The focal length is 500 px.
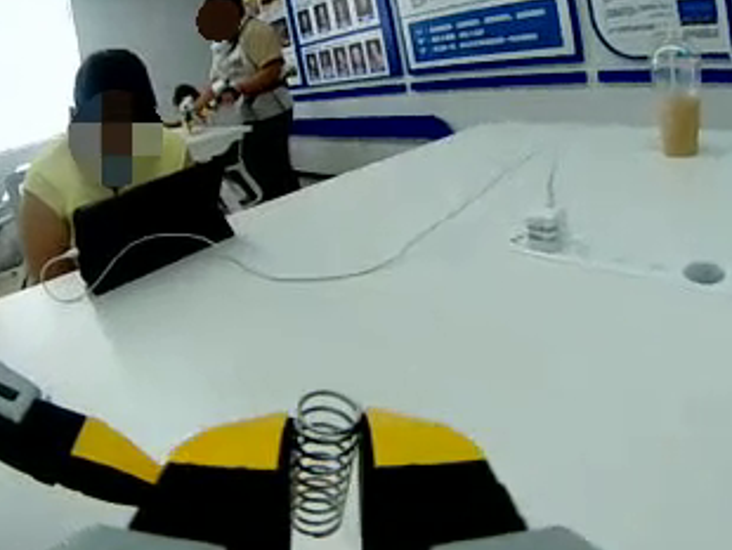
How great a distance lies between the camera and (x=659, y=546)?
18.0cm

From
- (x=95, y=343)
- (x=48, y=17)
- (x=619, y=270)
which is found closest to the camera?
(x=619, y=270)

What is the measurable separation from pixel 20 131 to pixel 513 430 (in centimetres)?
477.1

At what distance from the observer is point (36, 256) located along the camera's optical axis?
0.753 meters

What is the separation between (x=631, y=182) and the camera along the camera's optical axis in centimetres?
61.7

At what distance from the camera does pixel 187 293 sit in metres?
0.551

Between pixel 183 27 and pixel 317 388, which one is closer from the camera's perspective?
pixel 317 388

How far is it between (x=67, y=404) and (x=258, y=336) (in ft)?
0.604

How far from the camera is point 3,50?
10.605 feet

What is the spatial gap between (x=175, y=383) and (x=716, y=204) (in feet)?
2.004

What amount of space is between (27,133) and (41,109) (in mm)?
258

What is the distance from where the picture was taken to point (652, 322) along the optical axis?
0.340 metres

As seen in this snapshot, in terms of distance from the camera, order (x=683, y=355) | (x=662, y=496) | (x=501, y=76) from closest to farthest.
1. (x=662, y=496)
2. (x=683, y=355)
3. (x=501, y=76)

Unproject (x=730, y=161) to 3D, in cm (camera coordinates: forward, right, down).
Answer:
(60.5, 57.0, -14.1)

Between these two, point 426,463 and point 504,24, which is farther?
point 504,24

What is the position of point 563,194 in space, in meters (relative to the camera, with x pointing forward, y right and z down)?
(0.630, 0.268, -0.100)

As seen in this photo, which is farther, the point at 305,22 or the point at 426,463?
the point at 305,22

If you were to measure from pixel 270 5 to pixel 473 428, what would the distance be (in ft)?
13.799

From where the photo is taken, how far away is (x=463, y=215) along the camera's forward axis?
0.630m

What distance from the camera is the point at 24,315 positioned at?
1.784 ft

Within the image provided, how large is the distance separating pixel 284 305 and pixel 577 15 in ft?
6.939

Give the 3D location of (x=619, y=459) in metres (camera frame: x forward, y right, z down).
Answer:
(0.239, 0.140, 0.108)

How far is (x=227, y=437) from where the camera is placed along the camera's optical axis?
9.2cm
